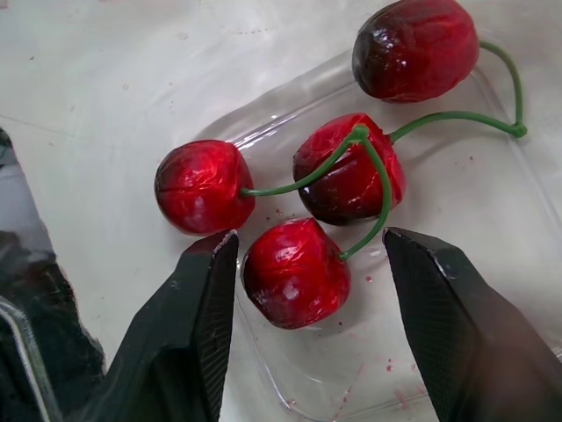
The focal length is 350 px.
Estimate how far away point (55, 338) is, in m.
0.141
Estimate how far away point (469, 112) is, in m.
0.105
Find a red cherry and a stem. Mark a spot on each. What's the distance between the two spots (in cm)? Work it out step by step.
Red cherry: pixel (295, 274), depth ≈ 9.3 cm
Stem: pixel (387, 188), depth ≈ 9.1 cm
Difference in the image plane ≈ 3.4 cm
Depth difference = 9.3 - 9.1 = 0.2 cm
Straight-line distance = √(difference in the image plane² + depth difference²) = √(3.4² + 0.2²) = 3.4 cm
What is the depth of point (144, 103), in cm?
13.3
